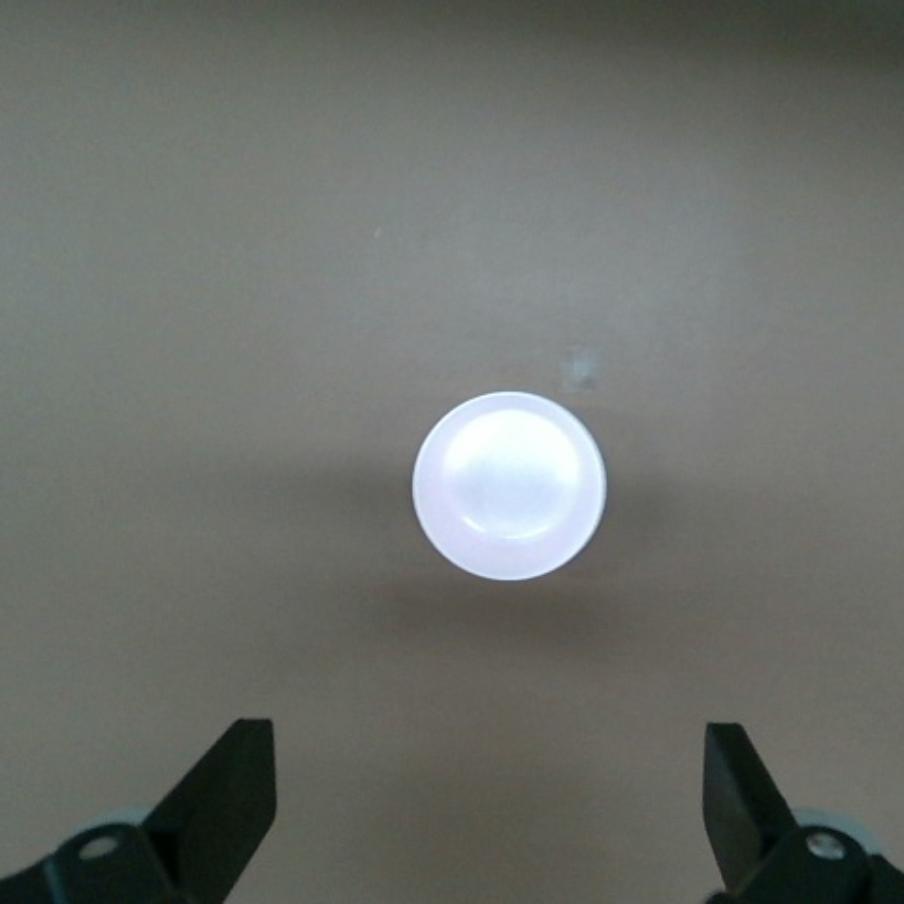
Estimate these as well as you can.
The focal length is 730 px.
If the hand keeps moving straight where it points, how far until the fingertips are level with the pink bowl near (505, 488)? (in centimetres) Roughly 34.1 cm
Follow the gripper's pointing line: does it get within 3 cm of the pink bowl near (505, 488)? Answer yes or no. Yes
